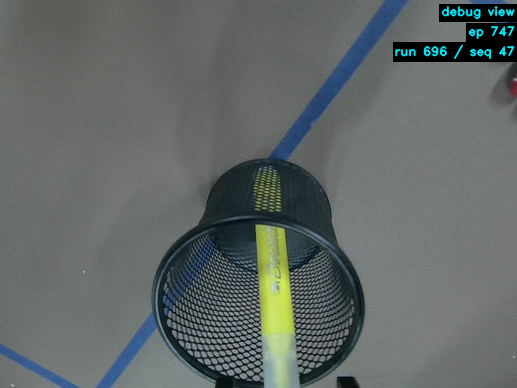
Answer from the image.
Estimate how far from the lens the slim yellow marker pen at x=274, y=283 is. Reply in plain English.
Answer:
Roughly 18.2 centimetres.
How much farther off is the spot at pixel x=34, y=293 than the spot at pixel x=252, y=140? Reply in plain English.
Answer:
About 5.3 centimetres.
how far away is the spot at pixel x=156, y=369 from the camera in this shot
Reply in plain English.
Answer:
About 30.1 centimetres.
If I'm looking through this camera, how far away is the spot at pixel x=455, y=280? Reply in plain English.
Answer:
Depth: 25.3 centimetres.
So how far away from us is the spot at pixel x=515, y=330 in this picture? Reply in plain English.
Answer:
I'd say 26.4 centimetres.
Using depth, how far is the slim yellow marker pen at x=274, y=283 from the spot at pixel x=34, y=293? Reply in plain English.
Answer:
approx 20.7 centimetres
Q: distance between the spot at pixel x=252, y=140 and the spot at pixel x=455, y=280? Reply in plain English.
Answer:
roughly 16.6 centimetres
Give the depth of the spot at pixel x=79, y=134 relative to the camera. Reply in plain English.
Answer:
23.7 centimetres from the camera.
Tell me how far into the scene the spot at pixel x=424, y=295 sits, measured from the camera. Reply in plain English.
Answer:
Maybe 25.9 centimetres.
